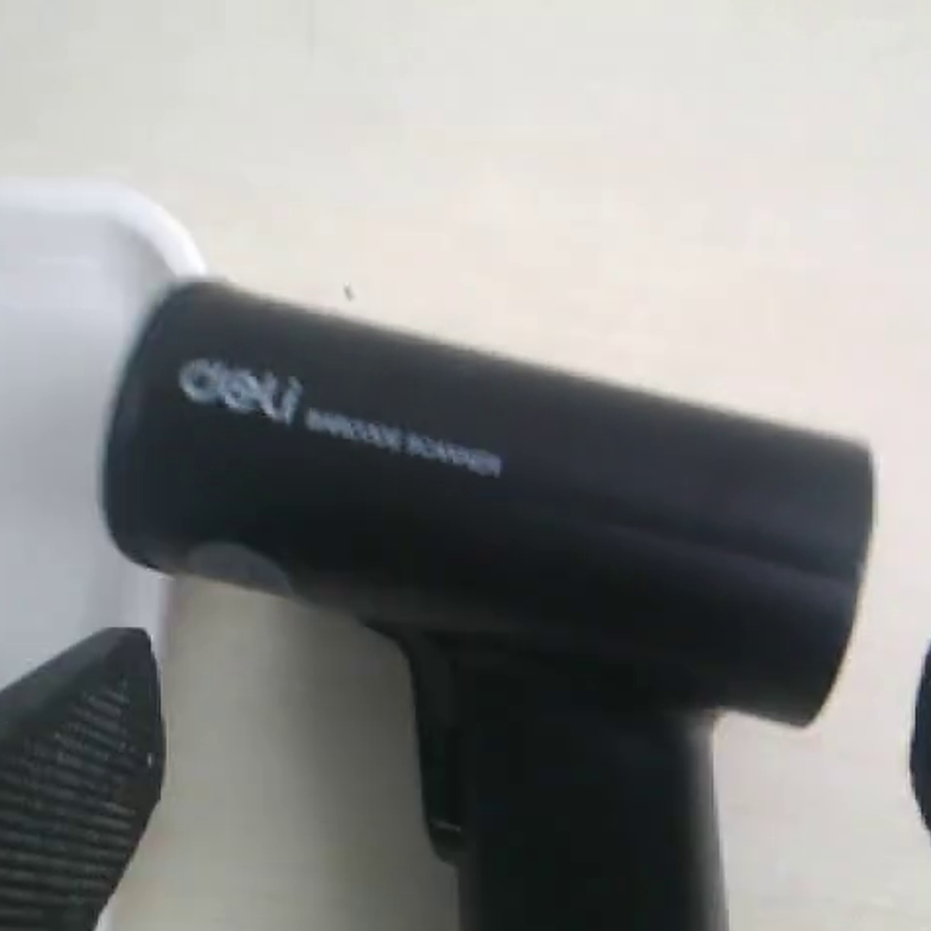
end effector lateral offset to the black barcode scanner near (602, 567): Right 0.7 cm
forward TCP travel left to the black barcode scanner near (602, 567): 0.9 cm
